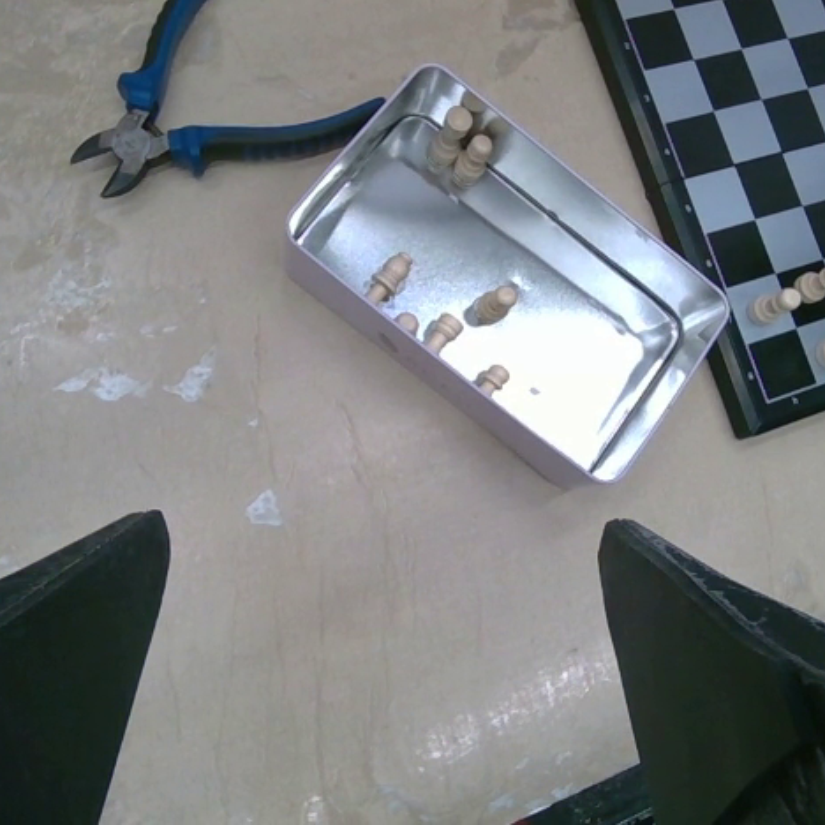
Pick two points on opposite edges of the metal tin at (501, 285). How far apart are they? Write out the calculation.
Real size: about 12.3 cm
Edge pixels: (426, 381), (583, 181)
Size in the image = sqrt((583 - 426)^2 + (381 - 181)^2) = 254 px
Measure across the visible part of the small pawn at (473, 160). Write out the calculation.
Real size: about 3.0 cm
Edge pixels: (455, 184), (490, 140)
Size in the image = sqrt((490 - 455)^2 + (184 - 140)^2) = 56 px
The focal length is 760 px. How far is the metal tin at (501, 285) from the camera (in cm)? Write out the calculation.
Distance from the camera = focal length * real size / size in the image = 760 * 12.3 / 254 = 36.8 cm
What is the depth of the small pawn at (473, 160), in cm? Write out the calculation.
Distance from the camera = focal length * real size / size in the image = 760 * 3.0 / 56 = 40.7 cm
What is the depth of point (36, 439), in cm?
34.9
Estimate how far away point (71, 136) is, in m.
0.371
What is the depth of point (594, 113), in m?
0.425
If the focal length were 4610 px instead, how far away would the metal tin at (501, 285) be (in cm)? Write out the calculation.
Distance from the camera = focal length * real size / size in the image = 4610 * 12.3 / 254 = 223.2 cm
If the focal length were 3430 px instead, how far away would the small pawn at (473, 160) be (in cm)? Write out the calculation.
Distance from the camera = focal length * real size / size in the image = 3430 * 3.0 / 56 = 183.8 cm
